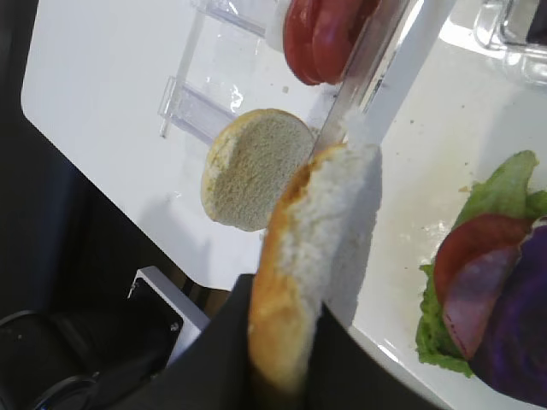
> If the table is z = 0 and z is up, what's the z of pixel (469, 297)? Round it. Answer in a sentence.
Relative to the table, the height of pixel (469, 297) is 5cm.
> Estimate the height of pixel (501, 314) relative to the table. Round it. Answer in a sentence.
Measured up from the table, pixel (501, 314) is at 5cm.
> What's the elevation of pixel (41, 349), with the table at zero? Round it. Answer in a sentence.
Pixel (41, 349) is 10cm above the table.
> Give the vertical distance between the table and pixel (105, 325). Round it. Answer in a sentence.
Measured up from the table, pixel (105, 325) is at 4cm.
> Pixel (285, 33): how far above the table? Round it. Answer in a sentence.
Pixel (285, 33) is 6cm above the table.
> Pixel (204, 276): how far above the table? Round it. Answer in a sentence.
Pixel (204, 276) is 0cm above the table.
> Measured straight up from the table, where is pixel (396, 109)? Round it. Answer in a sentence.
Relative to the table, the height of pixel (396, 109) is 0cm.
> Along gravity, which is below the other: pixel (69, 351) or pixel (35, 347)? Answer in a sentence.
Of pixel (69, 351) and pixel (35, 347), pixel (69, 351) is lower.
